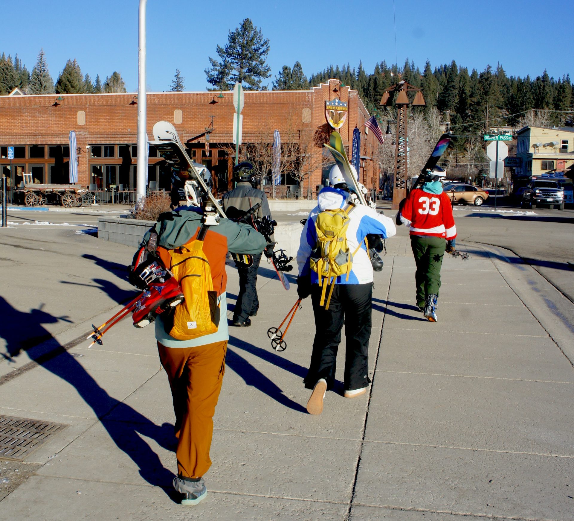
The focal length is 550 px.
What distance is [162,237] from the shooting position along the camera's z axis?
3045 mm

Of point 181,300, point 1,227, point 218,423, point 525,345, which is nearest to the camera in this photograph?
point 181,300

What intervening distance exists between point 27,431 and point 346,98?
116 ft

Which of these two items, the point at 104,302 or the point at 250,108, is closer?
the point at 104,302

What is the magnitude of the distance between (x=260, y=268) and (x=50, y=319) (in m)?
4.75

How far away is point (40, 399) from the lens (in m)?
4.43

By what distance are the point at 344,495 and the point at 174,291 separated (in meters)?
1.51

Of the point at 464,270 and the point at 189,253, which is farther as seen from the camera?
the point at 464,270

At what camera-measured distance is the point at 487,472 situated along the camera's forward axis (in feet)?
11.2

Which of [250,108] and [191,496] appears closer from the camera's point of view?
[191,496]

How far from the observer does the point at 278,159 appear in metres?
32.2

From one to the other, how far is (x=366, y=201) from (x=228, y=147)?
31.1m

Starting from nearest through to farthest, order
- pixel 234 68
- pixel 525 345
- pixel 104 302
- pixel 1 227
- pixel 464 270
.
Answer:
pixel 525 345 → pixel 104 302 → pixel 464 270 → pixel 1 227 → pixel 234 68

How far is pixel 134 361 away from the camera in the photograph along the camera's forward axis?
5355mm

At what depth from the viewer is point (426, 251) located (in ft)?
23.1

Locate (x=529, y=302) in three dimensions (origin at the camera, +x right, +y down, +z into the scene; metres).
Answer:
(3.60, 0.62, 8.21)

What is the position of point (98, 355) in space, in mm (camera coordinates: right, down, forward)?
(-1872, 944, 5508)

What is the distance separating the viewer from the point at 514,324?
22.7ft

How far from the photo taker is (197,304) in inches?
117

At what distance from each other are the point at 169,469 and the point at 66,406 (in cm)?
133

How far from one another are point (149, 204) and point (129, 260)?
305 cm

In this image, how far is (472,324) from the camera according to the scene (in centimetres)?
688

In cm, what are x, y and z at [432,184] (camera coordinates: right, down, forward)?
(182, -96, 695)
